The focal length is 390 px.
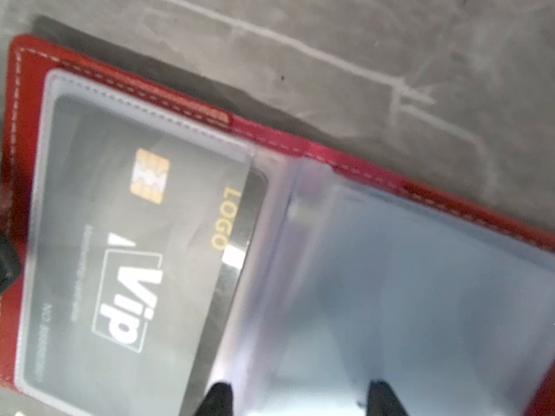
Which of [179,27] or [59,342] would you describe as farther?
[59,342]

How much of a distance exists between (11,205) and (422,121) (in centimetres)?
11.2

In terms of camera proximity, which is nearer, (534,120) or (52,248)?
(534,120)

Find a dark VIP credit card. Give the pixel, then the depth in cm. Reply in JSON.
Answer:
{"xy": [135, 252], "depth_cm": 10.8}

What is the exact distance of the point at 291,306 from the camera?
0.104 metres

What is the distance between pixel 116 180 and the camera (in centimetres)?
10.3

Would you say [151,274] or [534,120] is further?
[151,274]

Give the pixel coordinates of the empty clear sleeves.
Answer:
[409, 302]

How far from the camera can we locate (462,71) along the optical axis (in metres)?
0.083

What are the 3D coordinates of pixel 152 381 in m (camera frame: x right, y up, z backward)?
(-0.037, -0.048, -0.120)

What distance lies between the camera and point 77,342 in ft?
0.395

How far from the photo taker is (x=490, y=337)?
9.7 cm

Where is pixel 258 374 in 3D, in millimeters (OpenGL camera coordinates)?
(-5, -43, -112)

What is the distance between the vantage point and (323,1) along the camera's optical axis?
8.4cm

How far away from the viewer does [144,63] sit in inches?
3.80

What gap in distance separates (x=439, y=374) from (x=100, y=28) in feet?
0.388

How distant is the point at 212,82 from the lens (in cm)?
9.5

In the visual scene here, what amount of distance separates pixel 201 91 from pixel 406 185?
5.4 centimetres

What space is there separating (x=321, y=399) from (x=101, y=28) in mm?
108
